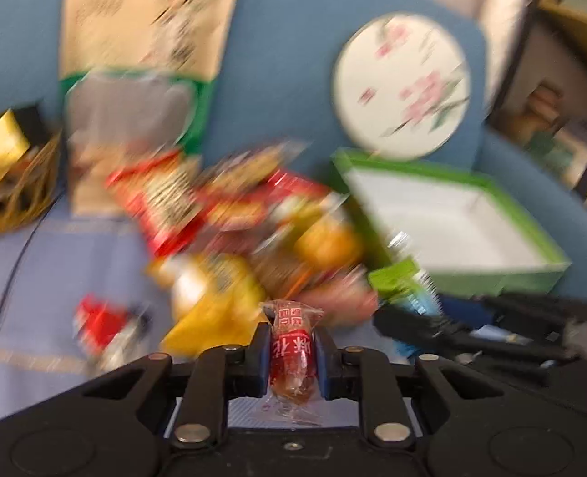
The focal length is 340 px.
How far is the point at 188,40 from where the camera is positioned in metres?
0.29

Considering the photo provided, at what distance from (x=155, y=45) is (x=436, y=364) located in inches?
13.48

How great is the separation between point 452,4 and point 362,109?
32.7cm

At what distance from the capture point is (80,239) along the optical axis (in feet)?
0.91

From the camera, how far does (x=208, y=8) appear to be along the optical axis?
0.944 feet

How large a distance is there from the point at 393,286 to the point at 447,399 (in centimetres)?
11.4

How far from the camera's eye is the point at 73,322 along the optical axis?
0.21 meters

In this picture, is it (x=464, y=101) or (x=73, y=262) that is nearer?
(x=73, y=262)

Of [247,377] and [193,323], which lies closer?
[247,377]

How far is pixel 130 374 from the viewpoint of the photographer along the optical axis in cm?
8.1

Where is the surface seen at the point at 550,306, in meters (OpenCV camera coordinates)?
(0.155, 0.039, 0.158)

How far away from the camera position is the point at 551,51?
52.1 cm

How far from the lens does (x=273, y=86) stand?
37.9 centimetres

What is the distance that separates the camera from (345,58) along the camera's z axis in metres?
0.37

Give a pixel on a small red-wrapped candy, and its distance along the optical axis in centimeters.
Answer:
(291,353), 13.0 centimeters

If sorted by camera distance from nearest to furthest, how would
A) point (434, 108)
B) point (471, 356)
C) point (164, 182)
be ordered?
point (471, 356) < point (164, 182) < point (434, 108)

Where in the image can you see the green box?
(465, 269)

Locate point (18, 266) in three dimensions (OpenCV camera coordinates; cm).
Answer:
(-24.3, 2.1, 22.6)

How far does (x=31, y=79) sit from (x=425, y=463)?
0.47m
